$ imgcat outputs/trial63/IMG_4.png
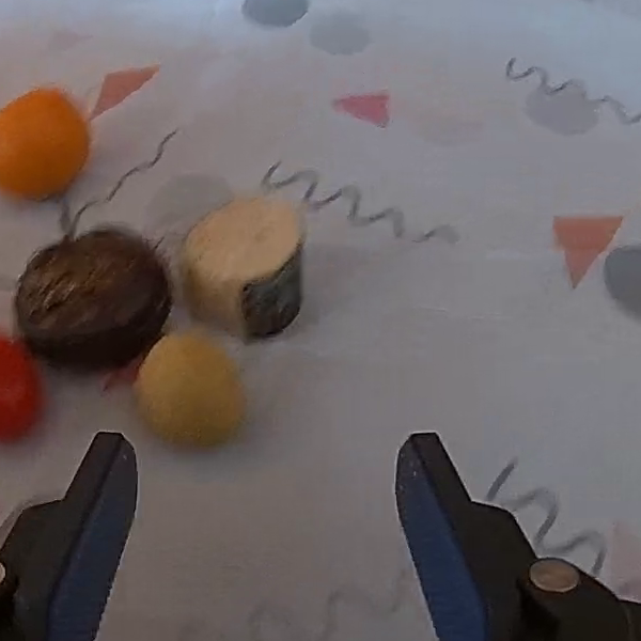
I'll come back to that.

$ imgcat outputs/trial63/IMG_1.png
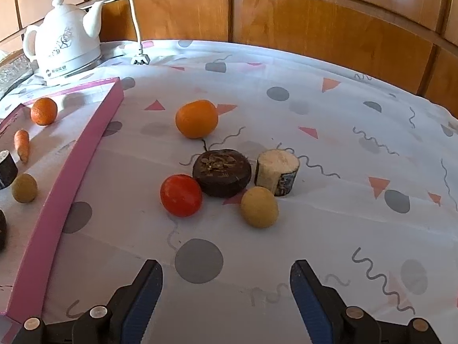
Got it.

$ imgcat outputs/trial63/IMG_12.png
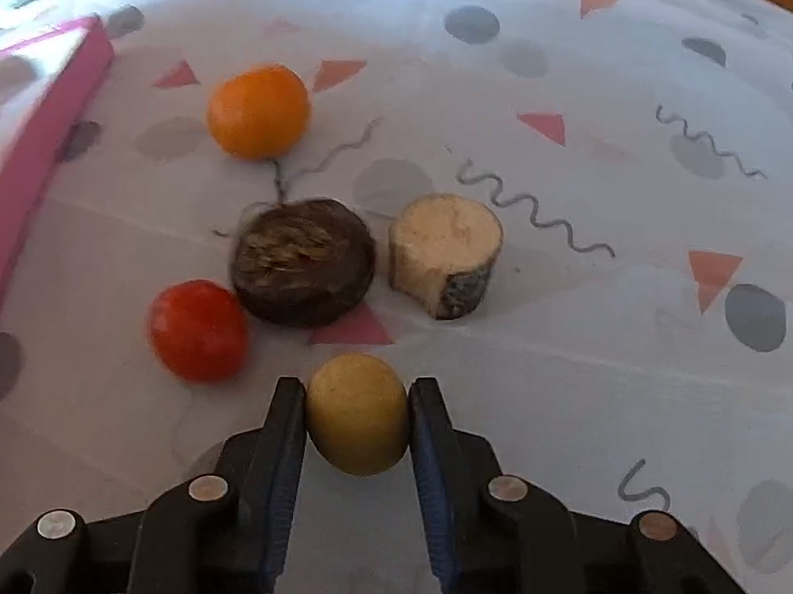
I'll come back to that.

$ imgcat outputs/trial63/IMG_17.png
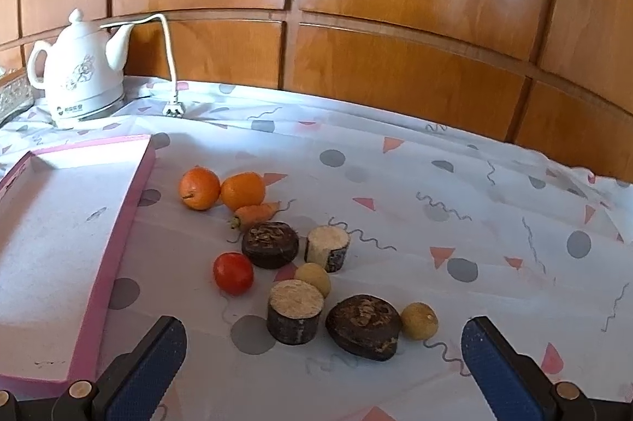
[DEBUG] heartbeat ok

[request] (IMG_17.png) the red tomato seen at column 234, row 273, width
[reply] Just about 2.9 centimetres.
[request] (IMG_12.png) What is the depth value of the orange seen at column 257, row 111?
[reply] It's roughly 18.0 centimetres from the lens.
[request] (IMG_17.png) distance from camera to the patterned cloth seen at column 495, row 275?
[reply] About 27.9 centimetres.
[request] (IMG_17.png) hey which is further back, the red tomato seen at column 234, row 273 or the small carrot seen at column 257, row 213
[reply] Probably the small carrot.
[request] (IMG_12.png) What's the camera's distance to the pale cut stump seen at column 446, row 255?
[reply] That's 14.2 centimetres.
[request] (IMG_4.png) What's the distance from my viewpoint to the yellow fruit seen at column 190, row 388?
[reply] It's about 15.2 centimetres away.
